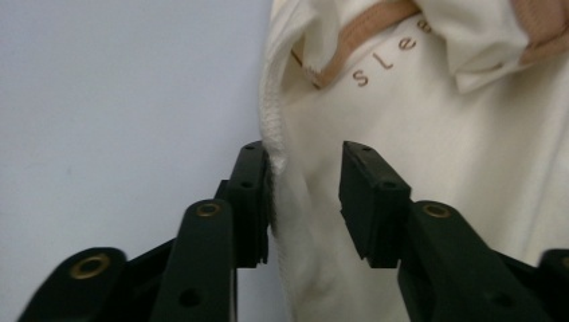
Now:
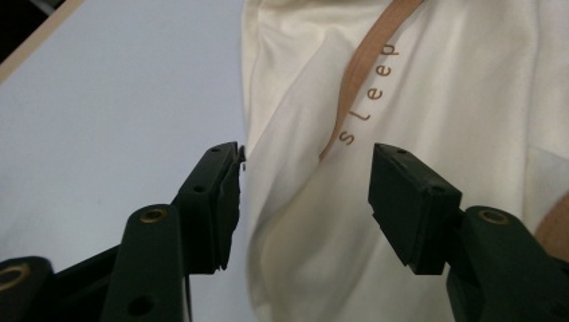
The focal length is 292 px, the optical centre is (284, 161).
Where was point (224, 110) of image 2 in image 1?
[251, 88]
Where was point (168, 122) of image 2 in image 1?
[174, 90]
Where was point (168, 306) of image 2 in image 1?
on the gripper
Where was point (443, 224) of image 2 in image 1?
on the gripper
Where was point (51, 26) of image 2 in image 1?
out of view
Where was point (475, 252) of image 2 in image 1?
on the gripper
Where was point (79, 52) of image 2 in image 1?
out of view
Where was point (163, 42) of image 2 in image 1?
out of view
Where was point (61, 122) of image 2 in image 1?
[27, 62]
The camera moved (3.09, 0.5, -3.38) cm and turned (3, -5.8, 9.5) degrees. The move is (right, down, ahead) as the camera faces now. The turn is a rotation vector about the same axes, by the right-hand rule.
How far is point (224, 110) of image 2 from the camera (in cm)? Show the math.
In image 1: (251, 88)
Lens distortion: small
Without the rotation = (251, 88) rotated by (-3, 5.8, -9.5) degrees = (271, 108)
Shift in x = 271 - 224 = 47 px
Pixels from centre = 271 - 284 = -13 px
Depth = (focal length × move right - pixels from centre × move ahead) / shift = (292 × 3.09 - (-13) × (-3.38)) / 47 = (902.28 - 43.94) / 47 = 858.34 / 47 = 18.3 cm
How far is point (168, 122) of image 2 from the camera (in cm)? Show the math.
In image 1: (174, 90)
Lens distortion: small
Without the rotation = (174, 90) rotated by (-3, 5.8, -9.5) degrees = (199, 124)
Shift in x = 199 - 168 = 31 px
Pixels from centre = 199 - 284 = -85 px
Depth = (focal length × move right - pixels from centre × move ahead) / shift = (292 × 3.09 - (-85) × (-3.38)) / 31 = (902.28 - 287.3) / 31 = 614.98 / 31 = 19.8 cm
